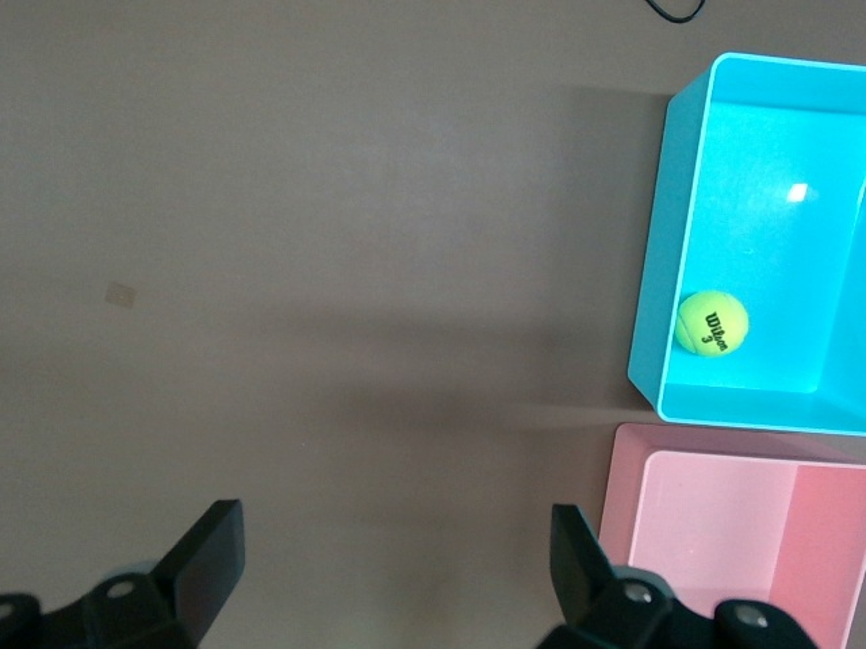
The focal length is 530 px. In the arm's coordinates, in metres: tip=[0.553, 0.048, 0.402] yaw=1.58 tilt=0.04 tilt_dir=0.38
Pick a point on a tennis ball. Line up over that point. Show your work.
Tennis ball: at (711, 318)
Spot straight below the gripper: (417, 326)
Offset right in the image ≈ 0.286 m
Offset up in the image ≈ 0.011 m
Image right, in the arm's axes = (cos(yaw), sin(yaw)) = (cos(1.58), sin(1.58)) = (-0.009, 1.000)
Image up, in the arm's axes = (-sin(yaw), cos(yaw)) = (-1.000, -0.009)
Move = offset right × image right + offset up × image up = 0.286 × (-0.009, 1.000) + 0.011 × (-1.000, -0.009) = (-0.014, 0.286) m
Target = tip + move = (0.553, 0.048) + (-0.014, 0.286) = (0.539, 0.334) m
Distance to move = √((-0.014)² + 0.286²) = 0.286 m
Lined up to begin with (within 0.02 m)? 0.286 ≥ 0.02, so no
